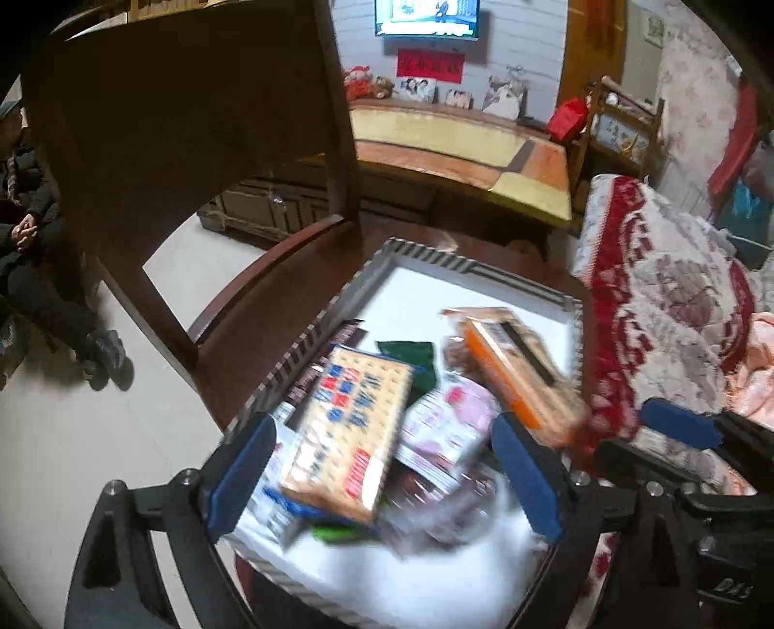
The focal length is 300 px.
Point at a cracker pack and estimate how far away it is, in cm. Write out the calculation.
Pixel: (348, 429)
Endpoints: (301, 417), (394, 447)
Size in pixels = sqrt((394 - 301)^2 + (447 - 417)^2) = 98 px
Physical size ≈ 5.9 cm
Distance from the camera = focal length * physical size / size in pixels = 300 * 5.9 / 98 = 18.1 cm
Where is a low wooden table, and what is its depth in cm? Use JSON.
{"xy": [459, 145], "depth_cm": 68.3}
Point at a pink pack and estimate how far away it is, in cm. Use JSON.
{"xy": [450, 425], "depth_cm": 17.0}
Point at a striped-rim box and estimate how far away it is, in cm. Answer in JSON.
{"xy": [309, 333], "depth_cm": 24.1}
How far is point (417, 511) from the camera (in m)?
0.132
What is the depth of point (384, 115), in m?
0.970
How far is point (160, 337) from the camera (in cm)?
22.3
